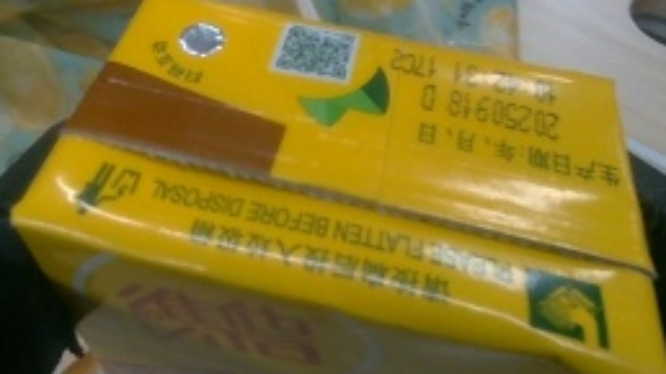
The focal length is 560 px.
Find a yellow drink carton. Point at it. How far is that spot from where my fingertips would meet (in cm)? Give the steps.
Where the fingertips would meet: pixel (303, 146), depth ≈ 11.2 cm
Yellow drink carton: pixel (326, 212), depth ≈ 6.8 cm
Forward = object depth − fingertip depth = 6.8 − 11.2 = -4.4 cm
Right of the fingertips ≈ -0.1 cm
Down from the fingertips ≈ 0.5 cm
Distance = √(forward² + right² + down²) = √((-4.4)² + (-0.1)² + 0.5²) = 4.4 cm
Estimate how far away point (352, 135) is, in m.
0.075
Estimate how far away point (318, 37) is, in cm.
8.6
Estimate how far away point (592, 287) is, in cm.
6.2
